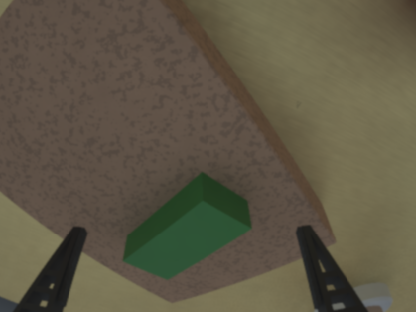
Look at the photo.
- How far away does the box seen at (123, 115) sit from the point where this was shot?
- 0.098m.
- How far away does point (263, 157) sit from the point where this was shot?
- 0.111m.
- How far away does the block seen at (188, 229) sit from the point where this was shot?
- 0.113m.
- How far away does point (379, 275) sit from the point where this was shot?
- 0.252m.
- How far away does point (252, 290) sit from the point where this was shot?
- 0.245m.
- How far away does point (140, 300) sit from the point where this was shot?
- 0.256m.
